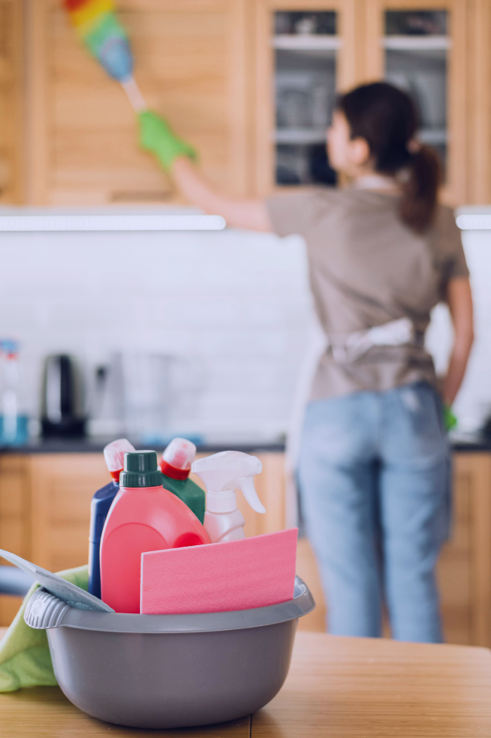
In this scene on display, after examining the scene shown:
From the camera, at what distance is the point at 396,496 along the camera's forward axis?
1.53m

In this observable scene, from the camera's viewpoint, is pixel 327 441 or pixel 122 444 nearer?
pixel 122 444

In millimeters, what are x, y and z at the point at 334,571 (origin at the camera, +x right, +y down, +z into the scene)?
(188, 430, 1508)

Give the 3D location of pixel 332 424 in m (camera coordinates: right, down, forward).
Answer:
(0.19, 0.12, 1.54)

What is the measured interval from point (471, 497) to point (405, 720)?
60.3 inches

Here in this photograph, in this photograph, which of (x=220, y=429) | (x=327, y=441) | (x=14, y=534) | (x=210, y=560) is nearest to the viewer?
(x=210, y=560)

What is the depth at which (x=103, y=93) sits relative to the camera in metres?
2.20

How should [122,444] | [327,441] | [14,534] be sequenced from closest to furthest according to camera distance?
1. [122,444]
2. [327,441]
3. [14,534]

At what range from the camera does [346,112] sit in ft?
5.22

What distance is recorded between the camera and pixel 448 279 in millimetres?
1718

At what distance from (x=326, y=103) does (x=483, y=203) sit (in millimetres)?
588

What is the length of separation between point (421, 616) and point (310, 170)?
1380 millimetres

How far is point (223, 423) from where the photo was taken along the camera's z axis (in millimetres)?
2498

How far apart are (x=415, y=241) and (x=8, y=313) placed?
1507 millimetres

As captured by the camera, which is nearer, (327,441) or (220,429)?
(327,441)

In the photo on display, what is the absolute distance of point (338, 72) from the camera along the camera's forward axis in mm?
2255

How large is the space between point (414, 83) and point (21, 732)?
2204 millimetres

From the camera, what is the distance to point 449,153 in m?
2.25

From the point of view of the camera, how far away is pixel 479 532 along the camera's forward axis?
200cm

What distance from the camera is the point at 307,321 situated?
247 centimetres

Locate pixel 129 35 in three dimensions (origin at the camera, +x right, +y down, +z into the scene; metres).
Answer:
(-0.36, -1.04, 2.22)

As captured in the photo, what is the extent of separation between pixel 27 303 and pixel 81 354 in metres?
0.26

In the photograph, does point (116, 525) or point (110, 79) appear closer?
point (116, 525)
